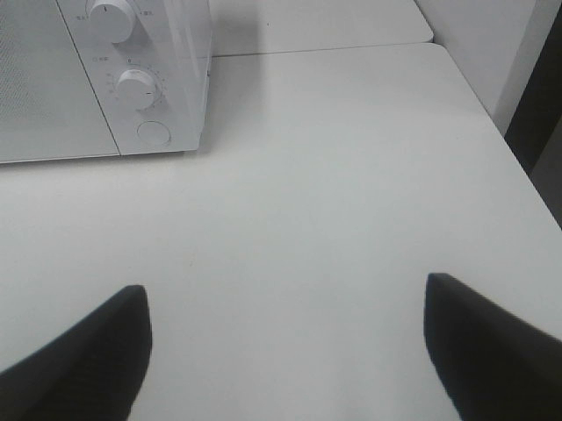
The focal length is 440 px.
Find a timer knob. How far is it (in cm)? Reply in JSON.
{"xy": [137, 88], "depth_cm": 43.7}
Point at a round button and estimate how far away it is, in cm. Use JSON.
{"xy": [153, 132], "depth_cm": 49.6}
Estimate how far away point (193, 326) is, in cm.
38.3
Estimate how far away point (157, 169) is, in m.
0.524
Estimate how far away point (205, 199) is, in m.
0.487
